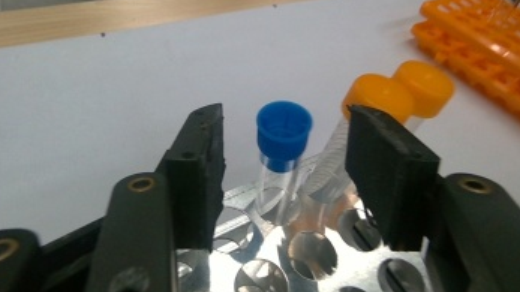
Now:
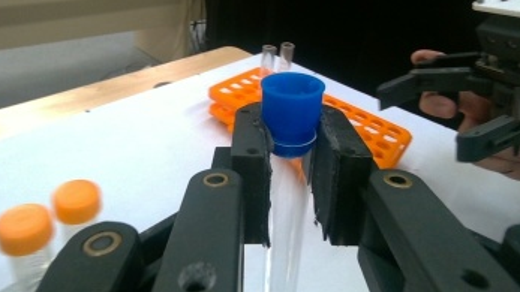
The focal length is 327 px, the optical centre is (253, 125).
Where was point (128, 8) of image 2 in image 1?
out of view
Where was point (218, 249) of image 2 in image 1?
on the gripper
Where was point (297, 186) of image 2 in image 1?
moved
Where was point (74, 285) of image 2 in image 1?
on the gripper
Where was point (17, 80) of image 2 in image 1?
out of view
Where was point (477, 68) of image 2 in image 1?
out of view
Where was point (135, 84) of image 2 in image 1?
out of view
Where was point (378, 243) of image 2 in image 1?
on the gripper
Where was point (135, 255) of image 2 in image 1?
on the gripper
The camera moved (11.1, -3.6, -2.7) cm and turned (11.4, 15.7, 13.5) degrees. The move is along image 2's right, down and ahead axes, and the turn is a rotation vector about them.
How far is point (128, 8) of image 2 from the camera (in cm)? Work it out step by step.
Same point in image 1: out of view, so can't triangulate
Depth ≈ 162.7 cm
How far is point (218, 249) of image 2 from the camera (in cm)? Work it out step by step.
Same point in image 1: it moves with the camera, so can't triangulate
Depth ≈ 5.3 cm
